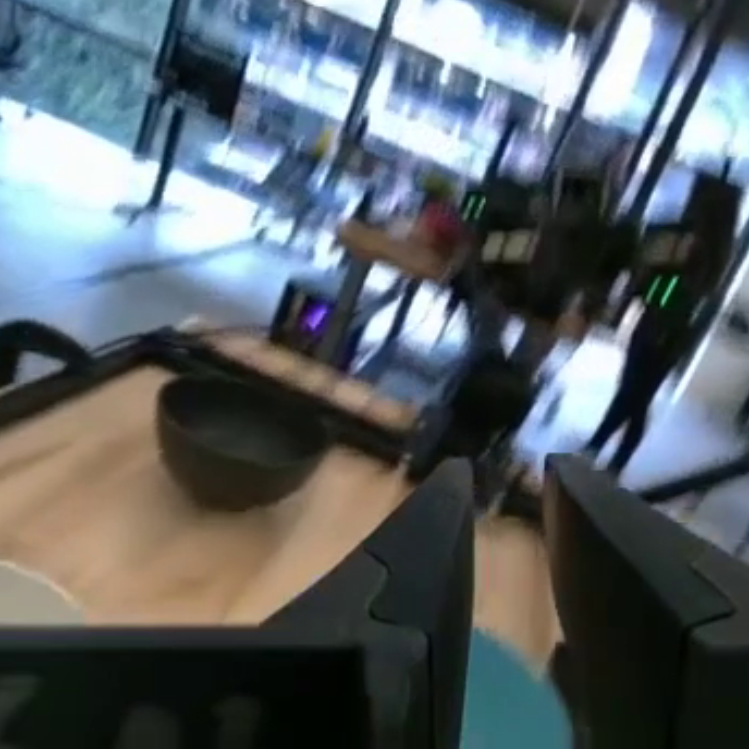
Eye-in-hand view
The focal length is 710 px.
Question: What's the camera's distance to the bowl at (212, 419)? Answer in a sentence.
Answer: The camera is 643 mm from the bowl at (212, 419).

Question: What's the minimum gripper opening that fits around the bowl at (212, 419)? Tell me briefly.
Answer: roughly 140 mm

